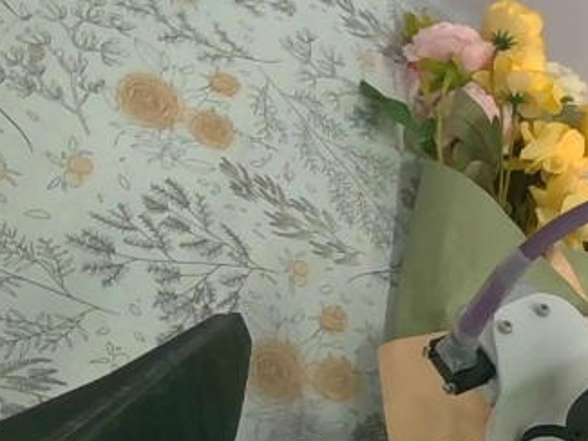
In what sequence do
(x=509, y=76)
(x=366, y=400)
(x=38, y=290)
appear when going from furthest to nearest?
(x=509, y=76)
(x=366, y=400)
(x=38, y=290)

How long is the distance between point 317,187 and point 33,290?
0.191 metres

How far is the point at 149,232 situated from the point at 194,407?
1.138ft

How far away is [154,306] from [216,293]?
3.7 centimetres

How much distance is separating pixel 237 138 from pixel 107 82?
0.269 ft

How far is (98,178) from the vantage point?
0.471m

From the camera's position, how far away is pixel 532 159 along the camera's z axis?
564 mm

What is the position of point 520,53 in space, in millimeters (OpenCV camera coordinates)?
(172, -129, 577)

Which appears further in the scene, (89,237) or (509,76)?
(509,76)

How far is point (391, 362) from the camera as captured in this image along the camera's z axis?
1.538 ft

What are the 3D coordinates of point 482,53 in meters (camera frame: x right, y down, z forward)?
(0.145, -0.130, 0.590)

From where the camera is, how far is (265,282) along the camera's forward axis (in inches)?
19.21

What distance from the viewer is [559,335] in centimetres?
28.8

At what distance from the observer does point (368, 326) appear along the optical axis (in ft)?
1.669

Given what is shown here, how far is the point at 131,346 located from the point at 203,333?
30.7 centimetres

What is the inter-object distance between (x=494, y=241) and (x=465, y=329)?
0.239 m

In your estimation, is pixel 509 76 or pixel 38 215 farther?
pixel 509 76

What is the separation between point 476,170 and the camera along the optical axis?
0.555 m

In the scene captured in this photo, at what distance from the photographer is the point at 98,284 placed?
0.443 metres

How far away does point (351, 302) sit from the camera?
0.511 metres

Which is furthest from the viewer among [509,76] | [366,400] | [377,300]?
[509,76]

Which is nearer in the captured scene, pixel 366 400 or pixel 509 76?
pixel 366 400

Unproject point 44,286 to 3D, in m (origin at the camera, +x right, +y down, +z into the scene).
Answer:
(-0.121, 0.034, 0.431)
